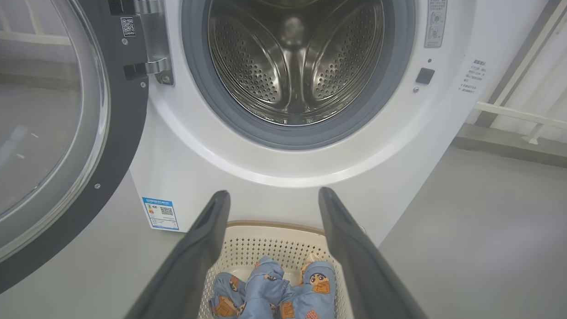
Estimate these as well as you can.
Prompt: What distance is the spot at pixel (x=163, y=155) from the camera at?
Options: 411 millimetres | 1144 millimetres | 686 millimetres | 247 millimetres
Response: 411 millimetres

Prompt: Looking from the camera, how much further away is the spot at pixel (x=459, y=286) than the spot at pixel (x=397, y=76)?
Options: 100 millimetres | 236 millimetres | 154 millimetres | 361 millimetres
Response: 236 millimetres

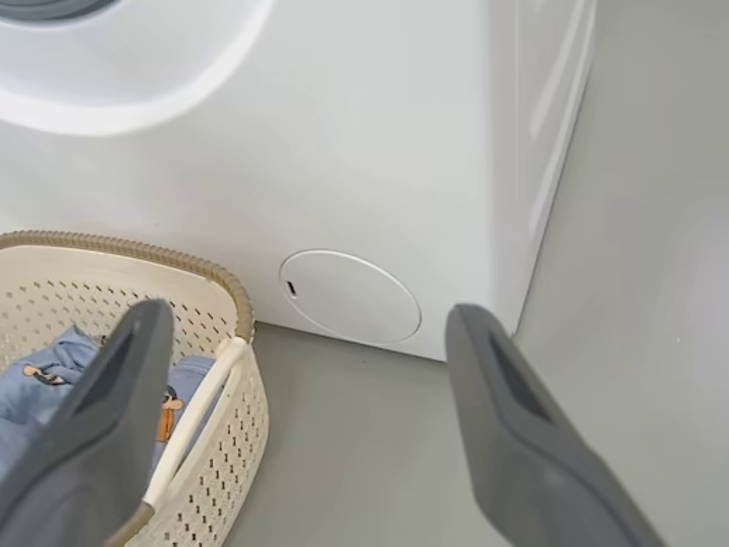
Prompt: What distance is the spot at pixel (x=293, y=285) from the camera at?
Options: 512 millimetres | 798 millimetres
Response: 512 millimetres

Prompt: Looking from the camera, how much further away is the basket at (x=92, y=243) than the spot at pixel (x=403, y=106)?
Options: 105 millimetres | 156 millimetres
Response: 156 millimetres

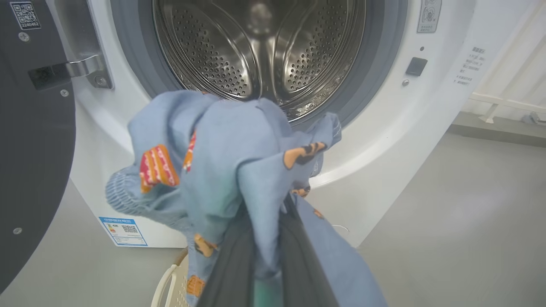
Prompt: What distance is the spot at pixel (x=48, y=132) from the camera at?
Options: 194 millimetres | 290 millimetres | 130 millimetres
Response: 194 millimetres

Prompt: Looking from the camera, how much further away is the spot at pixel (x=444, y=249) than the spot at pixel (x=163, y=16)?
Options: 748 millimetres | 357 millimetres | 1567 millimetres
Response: 357 millimetres

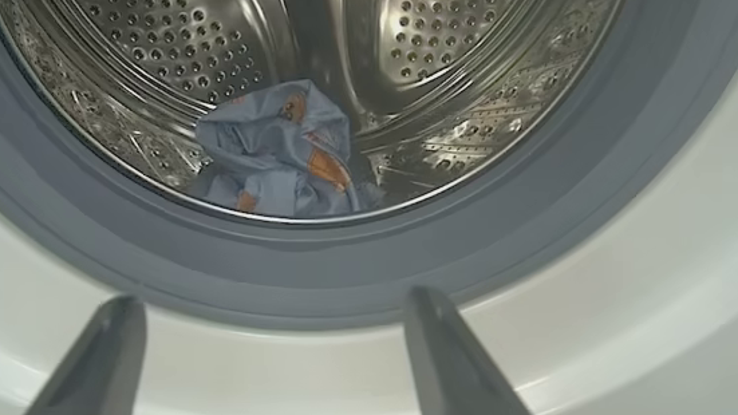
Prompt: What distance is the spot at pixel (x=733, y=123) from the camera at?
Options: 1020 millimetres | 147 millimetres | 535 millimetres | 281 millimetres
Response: 281 millimetres

